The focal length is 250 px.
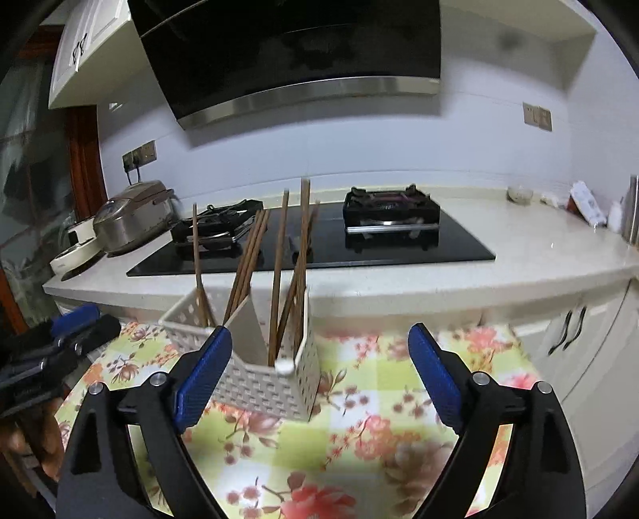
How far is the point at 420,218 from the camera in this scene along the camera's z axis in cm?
48.9

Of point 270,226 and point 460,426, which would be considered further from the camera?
point 270,226

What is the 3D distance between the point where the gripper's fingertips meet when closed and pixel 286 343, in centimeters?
17.7

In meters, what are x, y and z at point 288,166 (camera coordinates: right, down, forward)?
(-0.119, -0.353, 0.835)

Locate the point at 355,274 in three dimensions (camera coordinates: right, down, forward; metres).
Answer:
(0.051, 0.016, 0.364)

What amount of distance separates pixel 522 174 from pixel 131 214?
146.6cm

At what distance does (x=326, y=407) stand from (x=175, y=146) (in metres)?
1.09

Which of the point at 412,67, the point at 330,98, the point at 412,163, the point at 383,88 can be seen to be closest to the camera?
the point at 412,67

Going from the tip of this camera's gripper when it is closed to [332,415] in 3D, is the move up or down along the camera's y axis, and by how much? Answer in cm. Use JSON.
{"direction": "down", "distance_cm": 14.6}

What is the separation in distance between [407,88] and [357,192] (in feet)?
1.30

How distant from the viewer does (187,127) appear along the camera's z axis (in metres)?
0.71

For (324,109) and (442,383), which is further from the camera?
(324,109)

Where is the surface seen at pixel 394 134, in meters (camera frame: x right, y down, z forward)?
(0.252, -0.445, 0.736)

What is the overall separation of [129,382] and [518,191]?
1.22 metres

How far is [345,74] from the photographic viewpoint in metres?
0.57

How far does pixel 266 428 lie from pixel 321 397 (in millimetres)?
82

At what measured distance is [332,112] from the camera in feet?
2.39

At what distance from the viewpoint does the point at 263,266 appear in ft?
1.36

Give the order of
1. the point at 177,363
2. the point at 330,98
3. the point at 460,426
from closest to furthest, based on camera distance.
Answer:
the point at 460,426, the point at 177,363, the point at 330,98

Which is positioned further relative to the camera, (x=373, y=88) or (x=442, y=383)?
(x=373, y=88)

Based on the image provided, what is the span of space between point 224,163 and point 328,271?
2.400 feet

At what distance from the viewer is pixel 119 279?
0.47 meters

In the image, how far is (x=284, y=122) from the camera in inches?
30.01

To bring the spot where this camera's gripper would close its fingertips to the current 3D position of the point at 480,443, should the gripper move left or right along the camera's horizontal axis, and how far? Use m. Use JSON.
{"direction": "right", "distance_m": 0.042}

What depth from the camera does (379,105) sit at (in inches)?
27.37

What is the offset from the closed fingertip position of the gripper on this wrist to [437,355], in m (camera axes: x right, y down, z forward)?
(0.046, 0.000, -0.043)

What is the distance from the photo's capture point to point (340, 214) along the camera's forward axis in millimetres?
662
